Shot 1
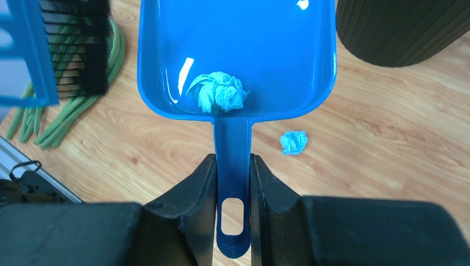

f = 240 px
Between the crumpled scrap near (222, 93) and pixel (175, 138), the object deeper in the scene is pixel (175, 138).
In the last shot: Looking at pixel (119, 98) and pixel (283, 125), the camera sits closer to pixel (283, 125).
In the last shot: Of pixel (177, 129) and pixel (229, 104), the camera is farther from pixel (177, 129).
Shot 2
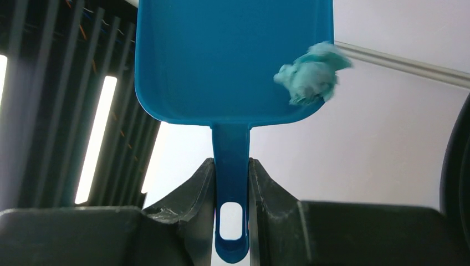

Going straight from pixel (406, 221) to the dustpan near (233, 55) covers 5 inches.
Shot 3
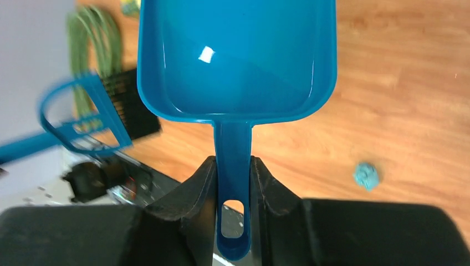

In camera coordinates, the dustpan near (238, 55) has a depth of 6 inches.
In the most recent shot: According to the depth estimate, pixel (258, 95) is 6 inches from the camera.
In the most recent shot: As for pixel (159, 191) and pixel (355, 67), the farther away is pixel (159, 191).
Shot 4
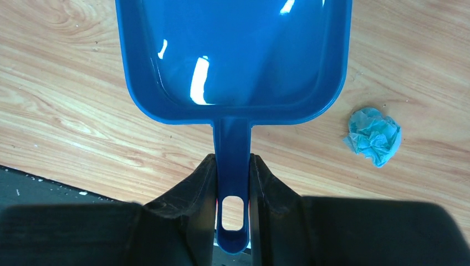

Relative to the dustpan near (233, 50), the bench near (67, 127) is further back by 2 inches.
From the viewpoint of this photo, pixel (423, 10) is 5 inches away.
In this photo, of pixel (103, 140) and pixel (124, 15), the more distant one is pixel (103, 140).
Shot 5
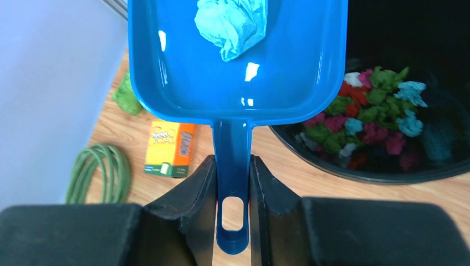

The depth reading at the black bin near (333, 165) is 8 inches.
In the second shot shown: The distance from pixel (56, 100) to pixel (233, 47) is 89 inches.
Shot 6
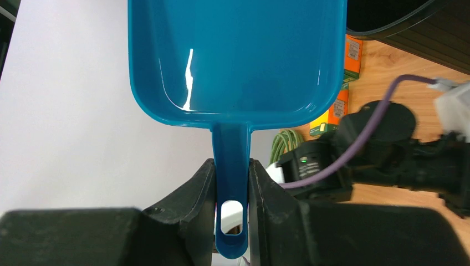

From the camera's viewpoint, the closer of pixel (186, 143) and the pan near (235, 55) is the pan near (235, 55).
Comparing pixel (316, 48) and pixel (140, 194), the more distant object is pixel (140, 194).
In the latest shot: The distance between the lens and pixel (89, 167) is 32 inches.
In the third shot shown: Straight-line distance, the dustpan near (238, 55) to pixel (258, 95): 1 inch.
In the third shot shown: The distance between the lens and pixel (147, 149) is 23 inches.
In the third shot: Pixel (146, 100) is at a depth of 5 inches.
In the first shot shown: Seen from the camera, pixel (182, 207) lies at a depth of 3 inches.
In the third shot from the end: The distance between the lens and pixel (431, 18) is 5 inches.
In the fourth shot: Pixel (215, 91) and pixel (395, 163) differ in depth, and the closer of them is pixel (215, 91).
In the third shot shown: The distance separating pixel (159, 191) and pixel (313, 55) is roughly 20 inches.
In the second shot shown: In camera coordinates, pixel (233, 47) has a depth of 6 inches.
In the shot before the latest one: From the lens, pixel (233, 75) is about 6 inches away.
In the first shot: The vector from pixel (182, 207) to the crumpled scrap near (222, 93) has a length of 3 inches.
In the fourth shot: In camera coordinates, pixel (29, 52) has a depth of 7 inches.
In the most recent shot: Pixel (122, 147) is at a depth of 33 inches.
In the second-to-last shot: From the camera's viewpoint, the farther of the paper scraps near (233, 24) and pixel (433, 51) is pixel (433, 51).
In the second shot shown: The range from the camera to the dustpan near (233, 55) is 6 inches.
